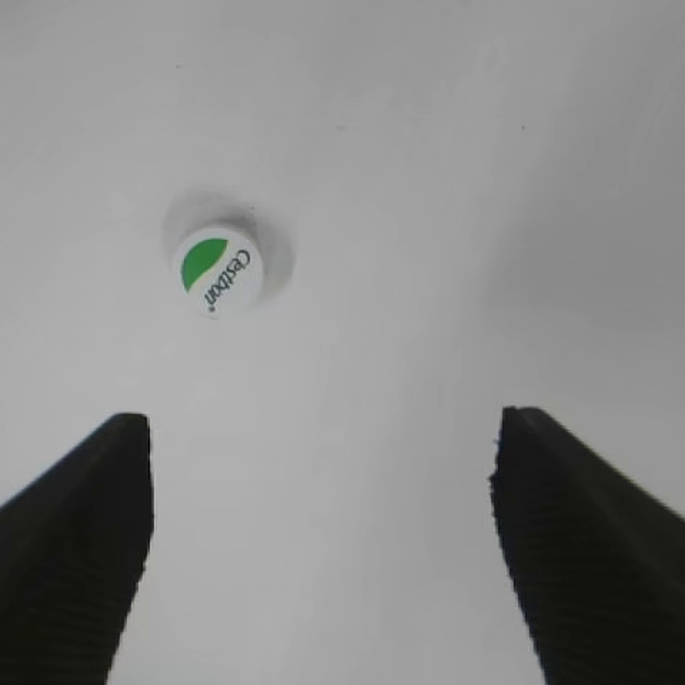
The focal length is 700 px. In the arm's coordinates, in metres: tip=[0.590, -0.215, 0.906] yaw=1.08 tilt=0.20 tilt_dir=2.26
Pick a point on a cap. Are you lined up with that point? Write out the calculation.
Cap: at (220, 273)
Where the gripper would land: (293, 302)
Gap right in the picture ≈ -0.025 m
Gap up in the picture ≈ 0.013 m
Picture right, in the arm's axes = (cos(yaw), sin(yaw)) = (cos(1.08), sin(1.08)) = (0.471, 0.882)
Picture up, in the arm's axes = (-sin(yaw), cos(yaw)) = (-0.882, 0.471)
Move = gap right × picture right + gap up × picture up = -0.025 × (0.471, 0.882) + 0.013 × (-0.882, 0.471) = (-0.023, -0.016) m
Goal = tip + move = (0.590, -0.215) + (-0.023, -0.016) = (0.567, -0.231) m
Distance to move = √((-0.023)² + (-0.016)²) = 0.028 m
Lined up (within 0.02 m)? 0.028 ≥ 0.02, so no
